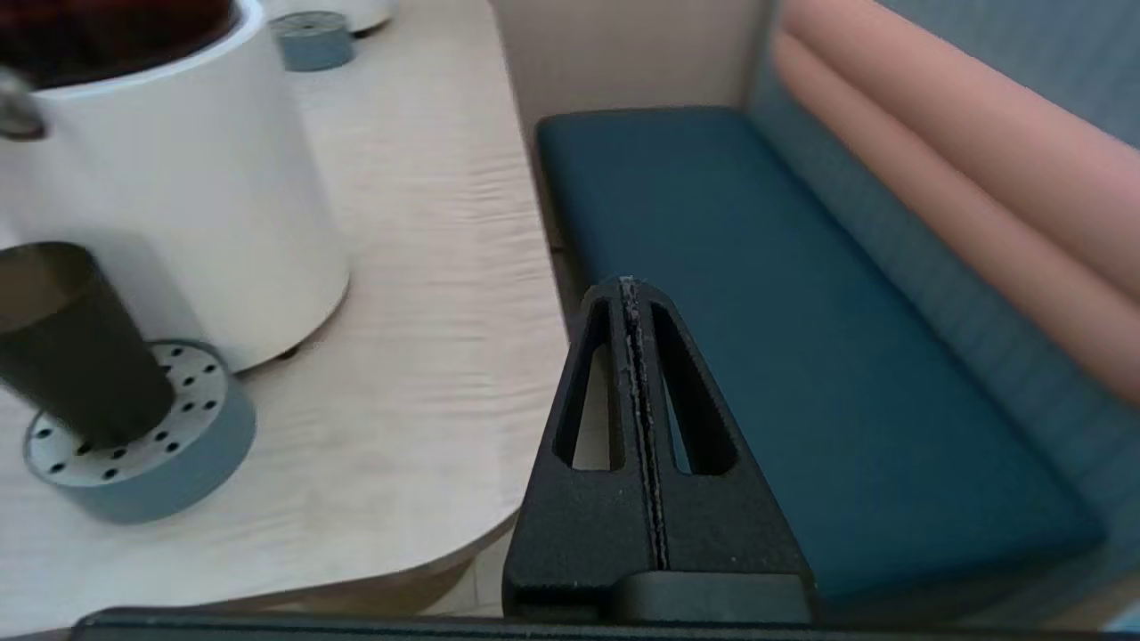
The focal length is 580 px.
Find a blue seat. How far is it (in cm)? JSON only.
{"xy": [928, 504], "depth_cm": 73.0}
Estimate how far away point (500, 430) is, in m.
0.429
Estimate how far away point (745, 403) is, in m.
0.836
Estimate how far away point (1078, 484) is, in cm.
73.9
